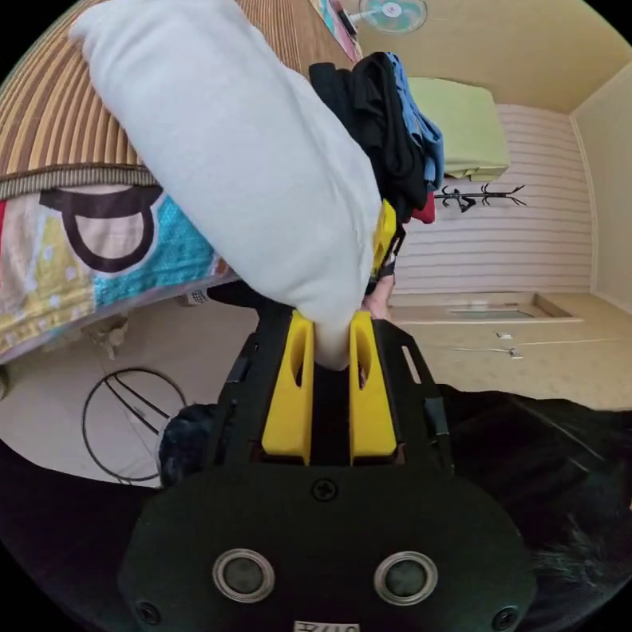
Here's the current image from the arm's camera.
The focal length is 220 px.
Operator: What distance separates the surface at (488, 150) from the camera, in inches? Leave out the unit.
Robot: 55.8
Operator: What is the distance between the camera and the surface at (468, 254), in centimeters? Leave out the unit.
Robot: 237.0
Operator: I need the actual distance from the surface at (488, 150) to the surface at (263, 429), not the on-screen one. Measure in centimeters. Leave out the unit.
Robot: 273.7
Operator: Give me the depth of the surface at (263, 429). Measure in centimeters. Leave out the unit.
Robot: 6.8
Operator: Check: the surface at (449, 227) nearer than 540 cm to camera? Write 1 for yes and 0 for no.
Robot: 1
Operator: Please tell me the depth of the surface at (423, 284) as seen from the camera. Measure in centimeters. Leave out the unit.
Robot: 278.8
